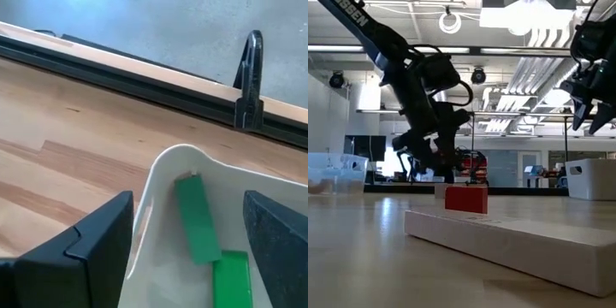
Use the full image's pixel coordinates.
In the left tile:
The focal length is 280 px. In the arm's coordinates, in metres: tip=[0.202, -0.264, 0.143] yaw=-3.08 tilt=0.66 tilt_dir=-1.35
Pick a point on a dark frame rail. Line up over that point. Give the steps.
Dark frame rail: at (142, 81)
Where the gripper would land: (196, 221)
Gap right in the image ≈ -0.051 m
Gap up in the image ≈ 0.141 m
Image right, in the arm's axes = (cos(yaw), sin(yaw)) = (cos(-3.08), sin(-3.08)) = (-0.998, -0.062)
Image up, in the arm's axes = (-sin(yaw), cos(yaw)) = (0.062, -0.998)
Move = gap right * image right + gap up * image up = -0.051 * (-0.998, -0.062) + 0.141 * (0.062, -0.998) = (0.060, -0.138) m
Target = tip + move = (0.202, -0.264) + (0.060, -0.138) = (0.262, -0.402) m
Distance to move = sqrt(0.060^2 + (-0.138)^2) = 0.150 m
Lined up already (within 0.02 m)? 0.150 >= 0.02, so no
